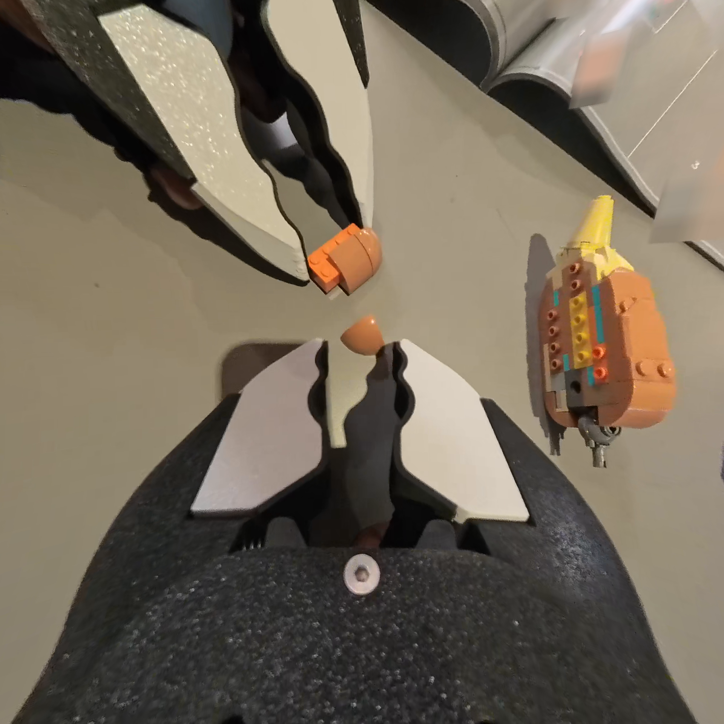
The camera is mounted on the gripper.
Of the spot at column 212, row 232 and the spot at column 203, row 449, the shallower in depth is the spot at column 203, row 449.
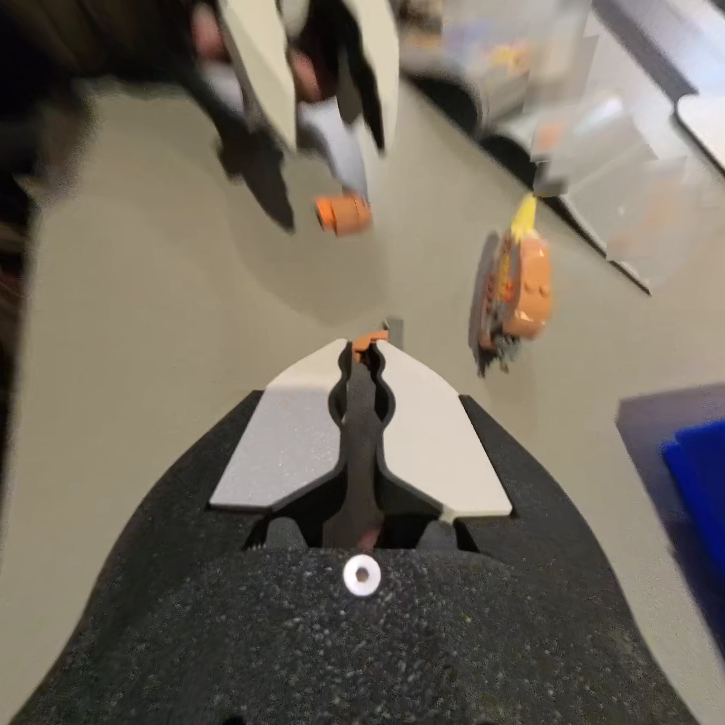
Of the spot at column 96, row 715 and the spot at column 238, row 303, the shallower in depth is the spot at column 96, row 715.
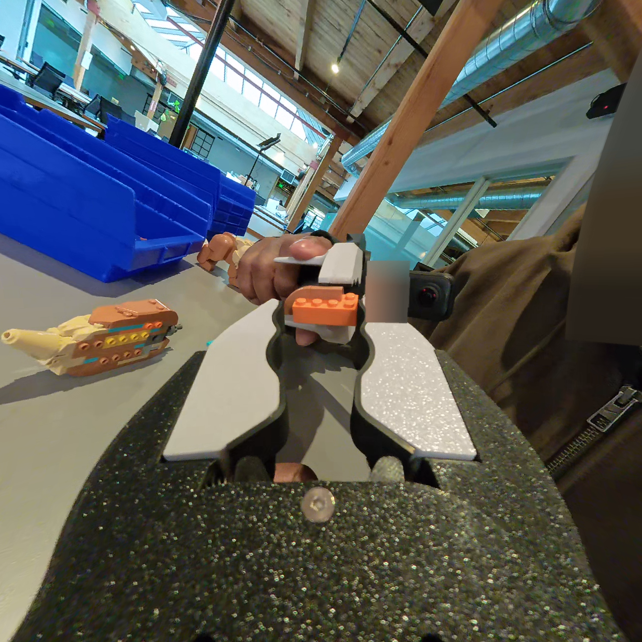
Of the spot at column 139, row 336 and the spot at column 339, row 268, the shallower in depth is the spot at column 339, row 268.
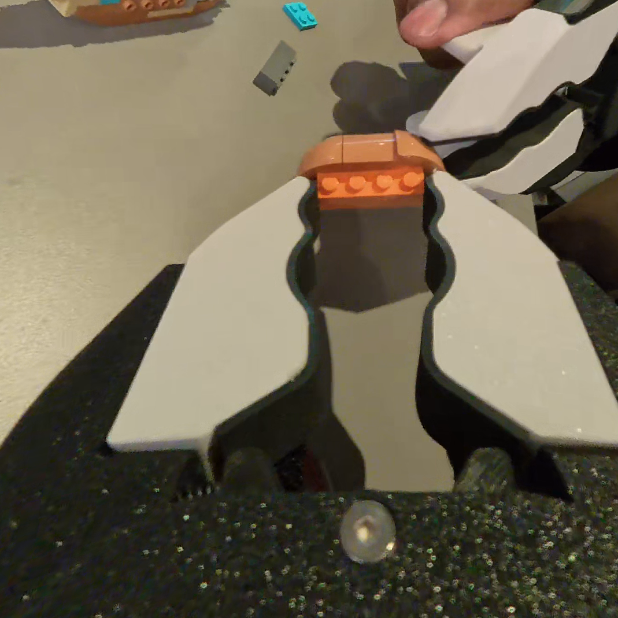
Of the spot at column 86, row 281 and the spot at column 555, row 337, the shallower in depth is the spot at column 555, row 337.
